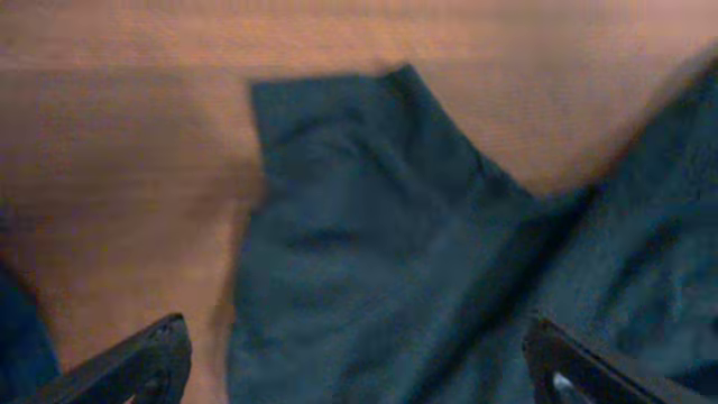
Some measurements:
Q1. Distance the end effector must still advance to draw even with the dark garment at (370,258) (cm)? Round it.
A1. 10 centimeters

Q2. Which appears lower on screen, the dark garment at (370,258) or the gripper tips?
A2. the gripper tips

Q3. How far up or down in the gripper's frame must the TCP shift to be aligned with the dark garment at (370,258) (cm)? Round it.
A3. 5 centimeters down

